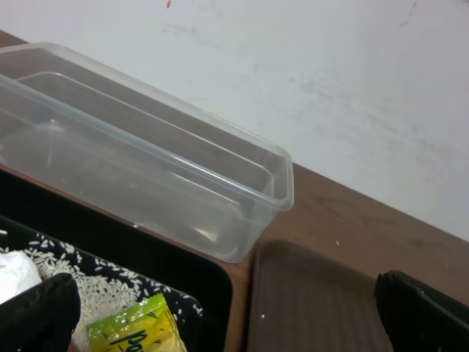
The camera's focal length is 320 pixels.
The left/right displacement of the tray located at (314, 313) relative to the tool tip is four inches right.
In the gripper frame, the vertical correction needed to align with the tray located at (314, 313) is eight inches down.
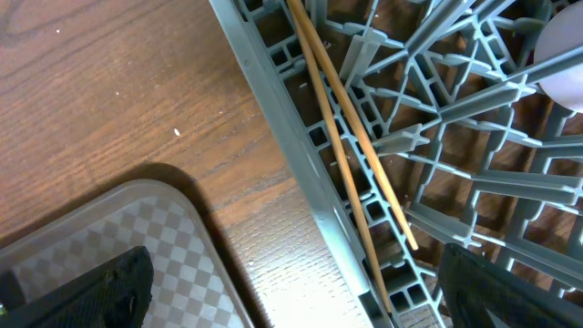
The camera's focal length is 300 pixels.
In the gripper frame, the vertical correction needed to align with the grey rack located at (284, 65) is two inches up.
